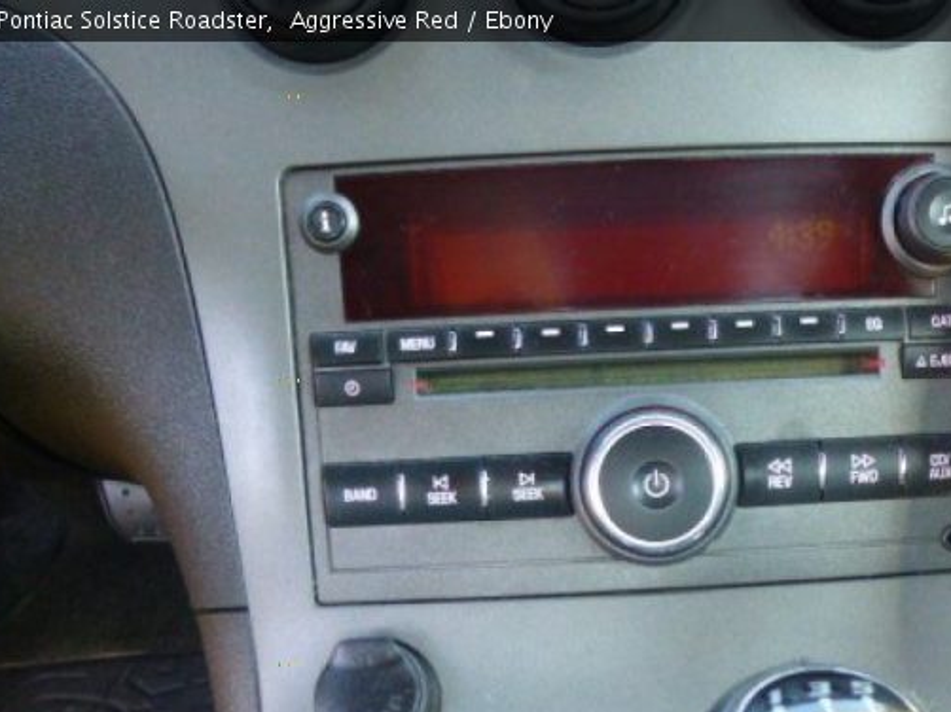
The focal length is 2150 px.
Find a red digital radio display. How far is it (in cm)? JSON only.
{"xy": [620, 233], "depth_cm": 59.1}
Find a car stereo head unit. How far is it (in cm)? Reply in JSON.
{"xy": [643, 368], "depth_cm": 59.4}
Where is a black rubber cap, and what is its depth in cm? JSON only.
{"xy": [376, 705], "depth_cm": 57.4}
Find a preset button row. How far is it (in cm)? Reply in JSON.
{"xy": [646, 334], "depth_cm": 59.1}
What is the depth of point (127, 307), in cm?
61.0
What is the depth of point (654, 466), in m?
0.586
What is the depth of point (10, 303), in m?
0.618
